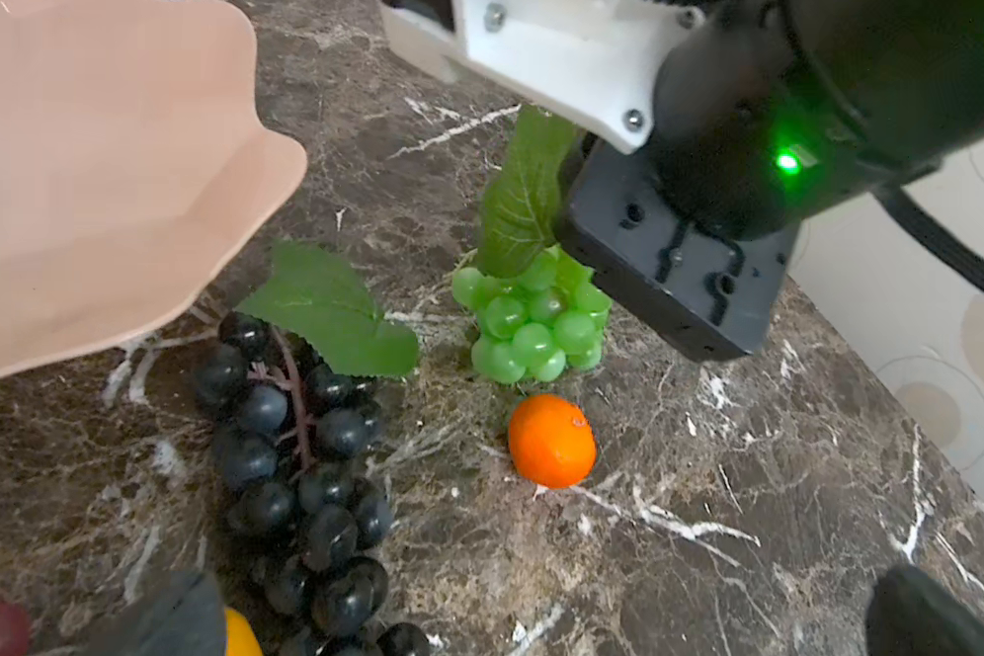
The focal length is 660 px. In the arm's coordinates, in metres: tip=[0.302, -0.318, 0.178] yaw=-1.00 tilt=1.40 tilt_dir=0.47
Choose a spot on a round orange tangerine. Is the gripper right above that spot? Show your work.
Round orange tangerine: at (552, 440)
Spot straight below the gripper: below the image
Offset right in the image ≈ 0.090 m
Offset up in the image ≈ 0.143 m
Image right, in the arm's axes = (cos(yaw), sin(yaw)) = (cos(-1.00), sin(-1.00)) = (0.540, -0.841)
Image up, in the arm's axes = (-sin(yaw), cos(yaw)) = (0.841, 0.540)
Move = offset right × image right + offset up × image up = 0.090 × (0.540, -0.841) + 0.143 × (0.841, 0.540) = (0.169, 0.002) m
New position = tip + move = (0.302, -0.318) + (0.169, 0.002) = (0.471, -0.316) m
Distance to move = √(0.169² + 0.002²) = 0.169 m
Lined up (within 0.02 m)? 0.169 ≥ 0.02, so no
